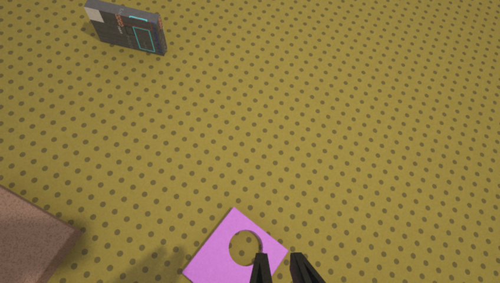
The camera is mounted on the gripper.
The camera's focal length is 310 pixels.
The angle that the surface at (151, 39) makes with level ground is 90°.
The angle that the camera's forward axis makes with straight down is 23°.
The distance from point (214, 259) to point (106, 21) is 26.8cm.
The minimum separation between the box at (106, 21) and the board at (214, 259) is 19.6cm.
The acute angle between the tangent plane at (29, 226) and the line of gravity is 90°.
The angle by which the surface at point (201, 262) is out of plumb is 90°.
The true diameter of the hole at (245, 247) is 3.2cm.
